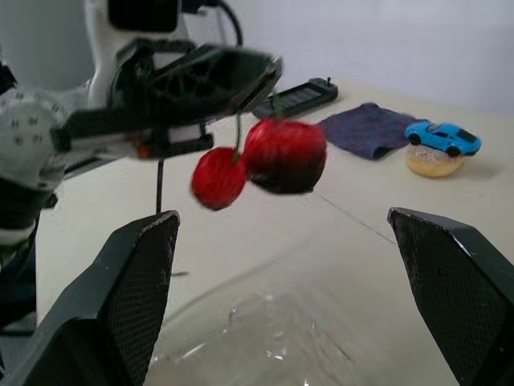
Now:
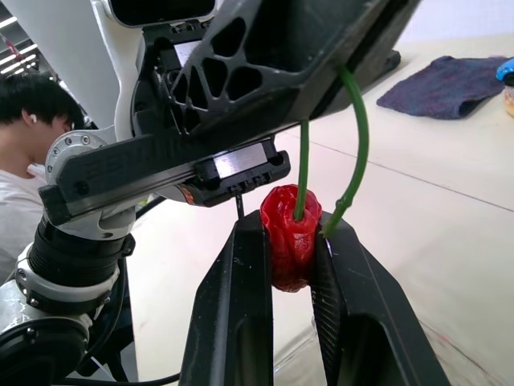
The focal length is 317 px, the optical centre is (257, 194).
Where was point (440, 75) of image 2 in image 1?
[365, 118]
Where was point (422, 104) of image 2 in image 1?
[347, 139]
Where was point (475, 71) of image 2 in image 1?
[392, 123]
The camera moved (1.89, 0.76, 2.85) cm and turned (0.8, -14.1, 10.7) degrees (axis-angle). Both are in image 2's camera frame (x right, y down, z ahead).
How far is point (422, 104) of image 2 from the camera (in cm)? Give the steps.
Same point in image 1: (347, 139)
Lens distortion: small
Corrected for the turn = (347, 139) rotated by (-0.8, 14.1, -10.7) degrees = (425, 113)
Parallax in y = 113 - 104 = 9 px, too small to triangulate
Depth: about 47.9 cm
